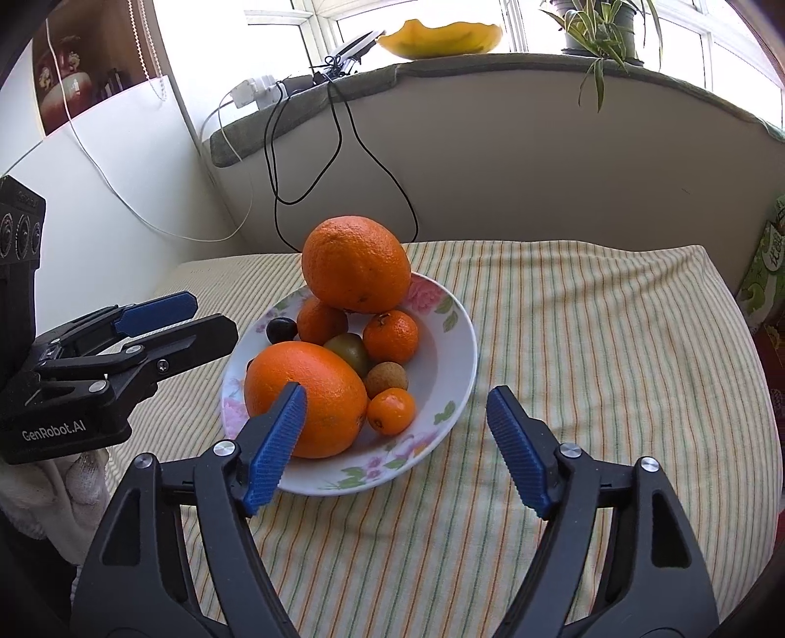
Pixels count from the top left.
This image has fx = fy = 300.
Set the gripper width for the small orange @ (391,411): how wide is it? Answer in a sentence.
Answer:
The span of the small orange @ (391,411) from edge to edge is 27 mm.
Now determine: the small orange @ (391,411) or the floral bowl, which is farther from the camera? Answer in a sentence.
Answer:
Of the pair the small orange @ (391,411) and the floral bowl, the one farther out is the floral bowl.
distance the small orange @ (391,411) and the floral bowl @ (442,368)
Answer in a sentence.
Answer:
The estimated distance from the floral bowl @ (442,368) to the small orange @ (391,411) is 44 mm.
